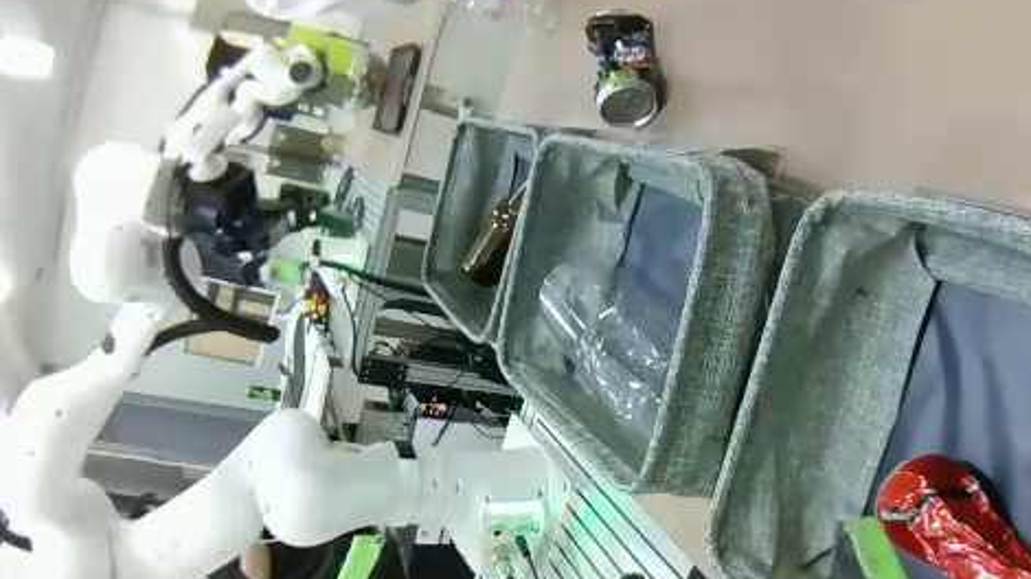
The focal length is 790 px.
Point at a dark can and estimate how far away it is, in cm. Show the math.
Pixel: (628, 91)
Opposite edges: (600, 73), (659, 65)
Size in pixels = √((659 − 600)² + (73 − 65)²) = 60 px
Real size ≈ 5.7 cm
Distance from the camera = focal length × real size ÷ size in pixels = 790 × 5.7 ÷ 60 = 75.0 cm
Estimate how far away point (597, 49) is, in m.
0.749
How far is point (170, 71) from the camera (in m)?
4.915
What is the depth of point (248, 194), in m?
0.735
